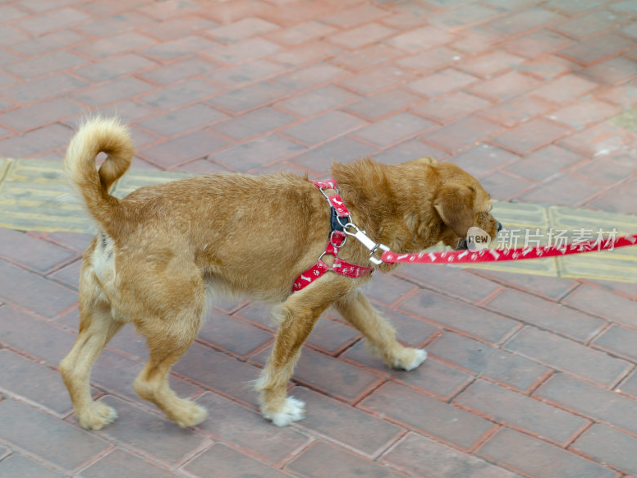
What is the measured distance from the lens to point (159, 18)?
7605 millimetres

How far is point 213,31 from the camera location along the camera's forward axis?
747cm

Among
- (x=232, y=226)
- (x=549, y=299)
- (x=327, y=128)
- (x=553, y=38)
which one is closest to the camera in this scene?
(x=232, y=226)

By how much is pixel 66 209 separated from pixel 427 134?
2655 millimetres

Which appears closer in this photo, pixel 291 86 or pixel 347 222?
pixel 347 222

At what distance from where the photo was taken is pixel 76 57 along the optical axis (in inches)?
270

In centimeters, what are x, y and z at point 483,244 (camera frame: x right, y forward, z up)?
(77, 386, -3)

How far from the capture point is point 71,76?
6578 mm

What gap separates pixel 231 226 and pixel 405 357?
1.17 meters

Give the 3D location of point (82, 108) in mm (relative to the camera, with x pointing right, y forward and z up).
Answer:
(-1760, 6156, 976)

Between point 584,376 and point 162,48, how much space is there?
182 inches

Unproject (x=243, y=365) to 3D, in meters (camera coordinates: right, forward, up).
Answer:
(-0.37, 4.09, -0.63)

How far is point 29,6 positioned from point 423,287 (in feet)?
16.4

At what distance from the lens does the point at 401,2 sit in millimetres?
8256

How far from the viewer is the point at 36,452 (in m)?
3.41

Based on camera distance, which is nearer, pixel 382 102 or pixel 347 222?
pixel 347 222

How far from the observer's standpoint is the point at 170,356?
11.5 ft

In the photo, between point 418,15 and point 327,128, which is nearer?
point 327,128

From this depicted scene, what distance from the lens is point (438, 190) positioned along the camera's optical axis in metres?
3.78

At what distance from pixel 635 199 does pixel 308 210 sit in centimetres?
291

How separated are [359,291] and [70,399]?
143 centimetres

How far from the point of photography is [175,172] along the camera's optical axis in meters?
5.49

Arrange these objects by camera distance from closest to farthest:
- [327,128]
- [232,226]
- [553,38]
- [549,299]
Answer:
[232,226] < [549,299] < [327,128] < [553,38]
